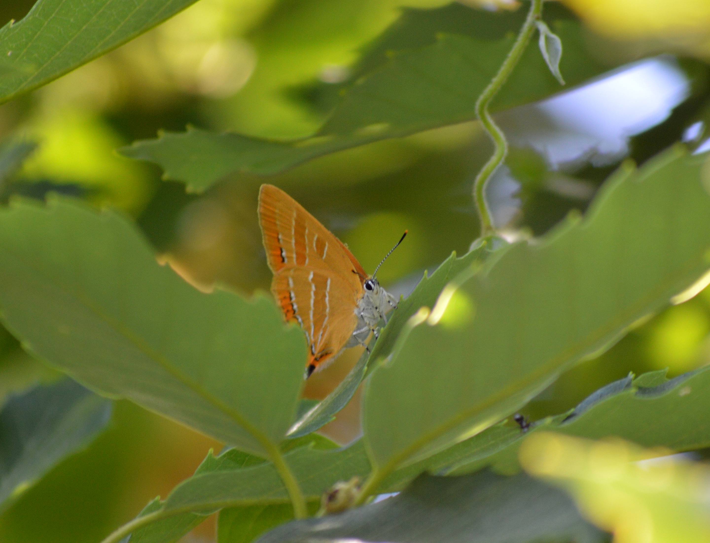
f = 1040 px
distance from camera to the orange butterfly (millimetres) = 135
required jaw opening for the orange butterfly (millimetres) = 19
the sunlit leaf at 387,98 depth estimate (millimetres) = 144
